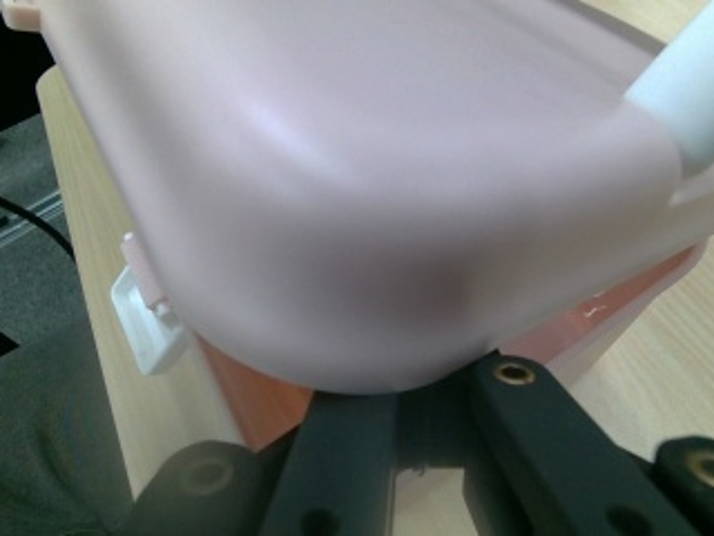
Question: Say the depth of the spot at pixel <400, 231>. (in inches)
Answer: 2.5 in.

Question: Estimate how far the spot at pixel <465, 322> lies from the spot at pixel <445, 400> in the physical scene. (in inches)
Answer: 0.6 in.

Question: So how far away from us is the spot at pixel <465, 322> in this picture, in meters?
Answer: 0.075 m.

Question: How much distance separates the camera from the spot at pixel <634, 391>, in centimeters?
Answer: 24.1 cm.

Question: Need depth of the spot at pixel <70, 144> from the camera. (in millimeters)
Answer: 416 mm.

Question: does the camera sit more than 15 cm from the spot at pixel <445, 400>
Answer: No.

